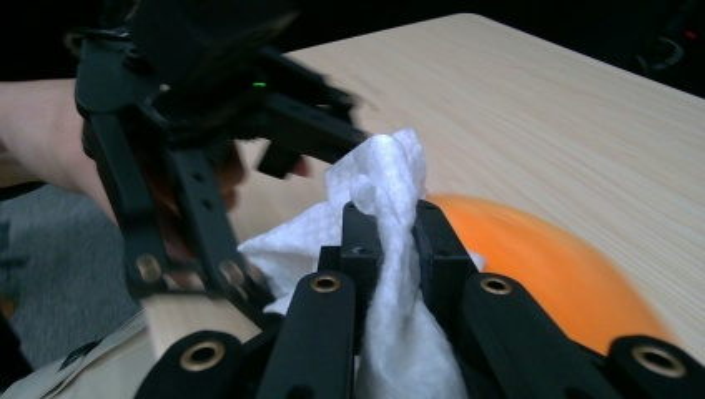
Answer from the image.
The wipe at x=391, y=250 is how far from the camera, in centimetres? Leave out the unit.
8.2

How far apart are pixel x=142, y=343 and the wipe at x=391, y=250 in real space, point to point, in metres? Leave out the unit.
0.288

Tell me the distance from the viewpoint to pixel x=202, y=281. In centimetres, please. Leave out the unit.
11.5

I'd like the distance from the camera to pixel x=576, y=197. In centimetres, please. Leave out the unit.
29.9

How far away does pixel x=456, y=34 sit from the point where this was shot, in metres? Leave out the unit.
0.568

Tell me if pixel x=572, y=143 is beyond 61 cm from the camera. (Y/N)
N

